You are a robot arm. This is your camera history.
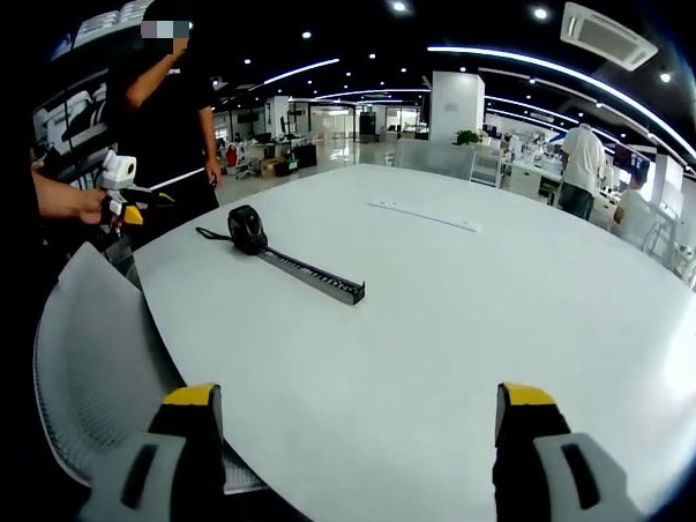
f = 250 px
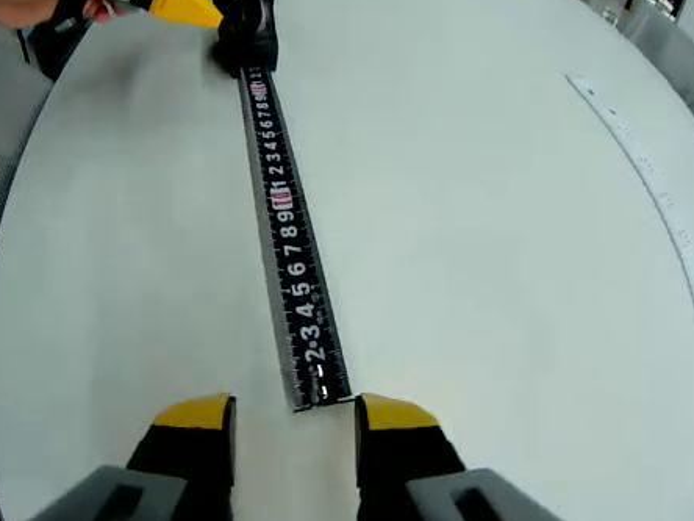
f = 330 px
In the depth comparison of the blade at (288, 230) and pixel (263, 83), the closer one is the blade at (288, 230).
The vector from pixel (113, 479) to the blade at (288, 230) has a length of 13 centimeters.
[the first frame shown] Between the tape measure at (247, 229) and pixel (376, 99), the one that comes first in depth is the tape measure at (247, 229).
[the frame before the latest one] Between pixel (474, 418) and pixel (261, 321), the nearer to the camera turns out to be pixel (474, 418).
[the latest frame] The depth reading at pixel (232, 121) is 20 centimeters.
